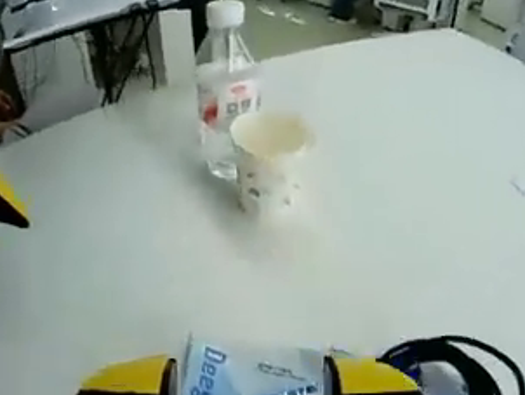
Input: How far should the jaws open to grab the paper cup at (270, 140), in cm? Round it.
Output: The real width of the paper cup at (270, 140) is roughly 5 centimeters.
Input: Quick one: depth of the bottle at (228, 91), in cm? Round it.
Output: The bottle at (228, 91) appears at a camera distance of 31 centimeters.
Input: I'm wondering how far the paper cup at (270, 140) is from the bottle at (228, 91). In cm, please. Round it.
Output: Going straight from the bottle at (228, 91) to the paper cup at (270, 140) covers 6 centimeters.
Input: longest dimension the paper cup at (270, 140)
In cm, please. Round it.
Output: The overall length of the paper cup at (270, 140) works out to 9 centimeters.
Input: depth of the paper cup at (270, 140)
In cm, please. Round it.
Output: The paper cup at (270, 140) is at a depth of 32 centimeters.
